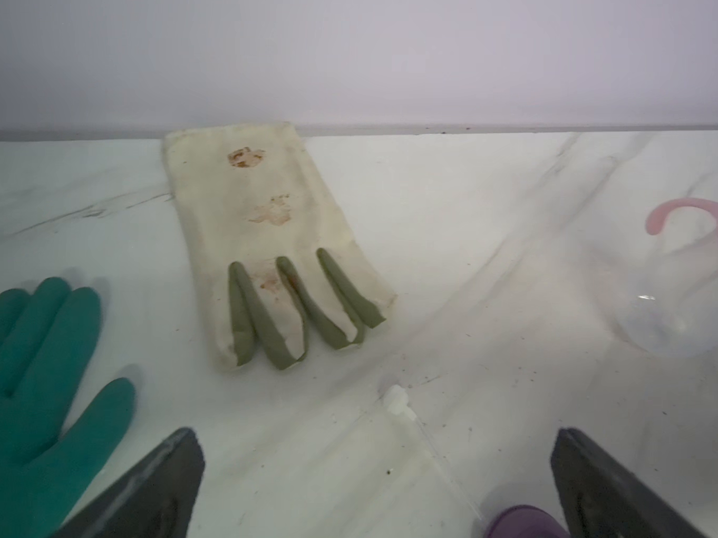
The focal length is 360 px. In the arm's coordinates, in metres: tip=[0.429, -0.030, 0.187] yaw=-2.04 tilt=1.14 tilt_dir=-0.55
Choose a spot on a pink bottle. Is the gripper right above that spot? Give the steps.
Pink bottle: pixel (716, 277)
Spot straight below the gripper: (342, 503)
Offset right in the image ~ 0.262 m
Offset up in the image ~ 0.125 m
Image right, in the arm's axes = (cos(yaw), sin(yaw)) = (cos(-2.04), sin(-2.04)) = (-0.452, -0.892)
Image up, in the arm's axes = (-sin(yaw), cos(yaw)) = (0.892, -0.452)
Move = offset right * image right + offset up * image up = 0.262 * (-0.452, -0.892) + 0.125 * (0.892, -0.452) = (-0.007, -0.290) m
Target = tip + move = (0.429, -0.030) + (-0.007, -0.290) = (0.422, -0.320) m
Length of the move = sqrt((-0.007)**2 + (-0.290)**2) = 0.290 m
Lined up (within 0.02 m)? 0.290 >= 0.02, so no
